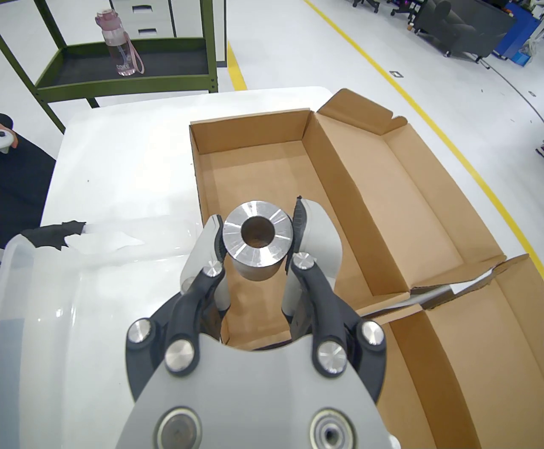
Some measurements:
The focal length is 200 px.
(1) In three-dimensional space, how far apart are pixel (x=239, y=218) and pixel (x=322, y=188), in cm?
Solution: 26.7
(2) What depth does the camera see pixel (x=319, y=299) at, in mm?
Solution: 74
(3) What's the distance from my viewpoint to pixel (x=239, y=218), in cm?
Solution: 11.4
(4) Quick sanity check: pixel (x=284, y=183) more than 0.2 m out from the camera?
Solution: Yep.
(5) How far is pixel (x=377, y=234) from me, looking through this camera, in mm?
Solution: 254
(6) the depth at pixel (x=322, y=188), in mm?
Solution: 352
